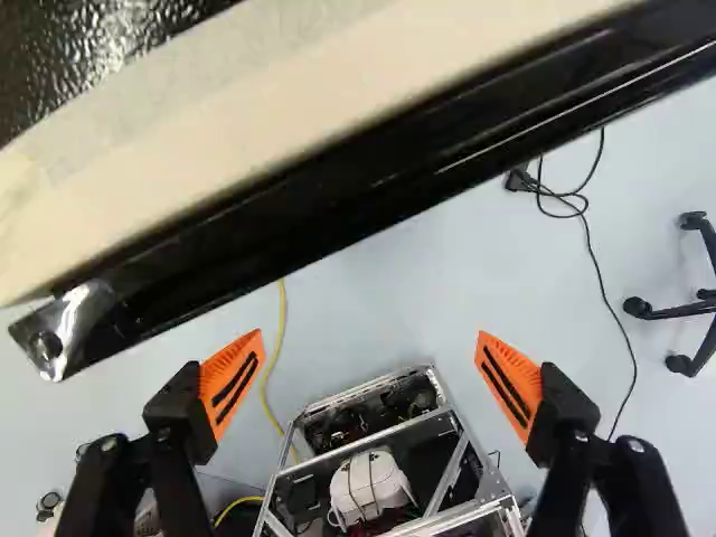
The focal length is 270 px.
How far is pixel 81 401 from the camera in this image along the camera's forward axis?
95.2 cm

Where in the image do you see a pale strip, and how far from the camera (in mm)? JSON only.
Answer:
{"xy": [257, 123], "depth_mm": 98}

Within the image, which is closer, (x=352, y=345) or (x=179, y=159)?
(x=179, y=159)

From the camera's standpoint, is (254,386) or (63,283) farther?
(254,386)

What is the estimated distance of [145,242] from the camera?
0.11 metres

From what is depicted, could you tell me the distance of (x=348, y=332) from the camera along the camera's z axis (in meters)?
0.96

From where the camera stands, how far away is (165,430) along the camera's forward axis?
10.3 cm

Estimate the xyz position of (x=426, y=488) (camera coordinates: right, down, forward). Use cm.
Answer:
(13.2, 47.4, 60.3)

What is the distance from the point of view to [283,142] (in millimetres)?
100

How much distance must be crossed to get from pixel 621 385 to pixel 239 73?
158.2 centimetres

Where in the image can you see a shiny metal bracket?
(67, 324)

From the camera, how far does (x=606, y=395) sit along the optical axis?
110.5 cm

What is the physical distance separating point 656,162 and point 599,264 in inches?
15.61

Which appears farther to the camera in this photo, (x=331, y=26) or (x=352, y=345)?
(x=352, y=345)

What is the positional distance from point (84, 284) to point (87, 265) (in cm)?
1.1

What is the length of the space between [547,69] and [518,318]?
105.2 centimetres

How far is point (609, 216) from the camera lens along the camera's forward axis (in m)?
0.94

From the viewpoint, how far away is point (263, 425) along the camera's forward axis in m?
1.02

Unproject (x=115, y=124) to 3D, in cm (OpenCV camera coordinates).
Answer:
(-9.3, -5.7, 9.6)
